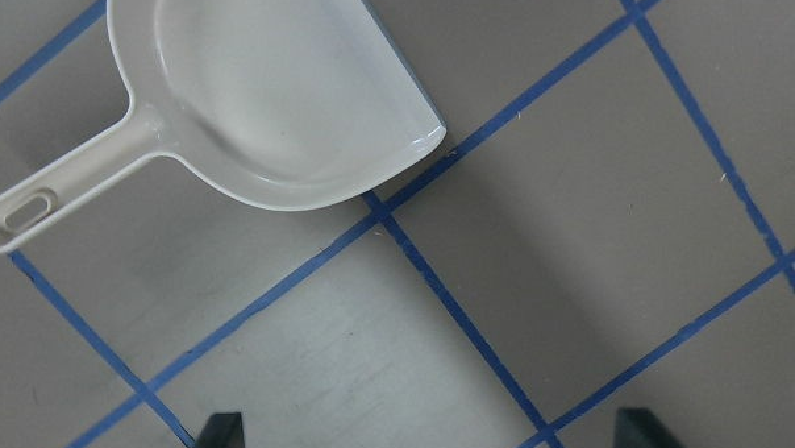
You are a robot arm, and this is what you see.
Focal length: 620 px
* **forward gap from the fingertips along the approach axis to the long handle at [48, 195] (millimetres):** 231
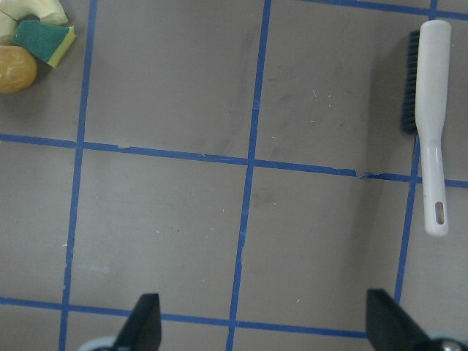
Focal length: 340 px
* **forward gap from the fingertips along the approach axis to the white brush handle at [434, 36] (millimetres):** 300
